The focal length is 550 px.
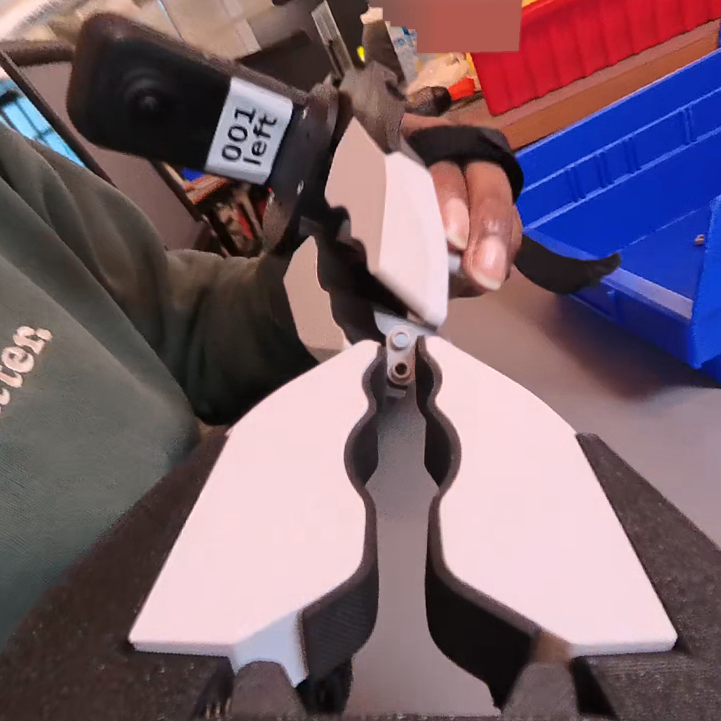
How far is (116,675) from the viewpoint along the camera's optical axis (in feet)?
0.202

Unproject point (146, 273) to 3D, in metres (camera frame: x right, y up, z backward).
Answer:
(-0.153, 0.062, -0.416)

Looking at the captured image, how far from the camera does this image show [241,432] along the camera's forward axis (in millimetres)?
98

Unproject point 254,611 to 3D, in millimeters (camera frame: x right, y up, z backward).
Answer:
(-13, -31, -67)

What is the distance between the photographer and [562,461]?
0.086 meters

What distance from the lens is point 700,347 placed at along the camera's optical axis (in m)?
0.234

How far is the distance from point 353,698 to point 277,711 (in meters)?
0.187

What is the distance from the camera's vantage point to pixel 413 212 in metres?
0.152

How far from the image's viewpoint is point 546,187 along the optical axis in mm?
394

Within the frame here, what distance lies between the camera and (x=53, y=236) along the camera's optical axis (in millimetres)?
328

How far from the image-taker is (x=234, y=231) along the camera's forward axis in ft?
13.762

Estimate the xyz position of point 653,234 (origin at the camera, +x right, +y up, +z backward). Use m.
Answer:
(0.229, 0.096, -0.410)

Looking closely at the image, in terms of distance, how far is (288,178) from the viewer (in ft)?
0.778
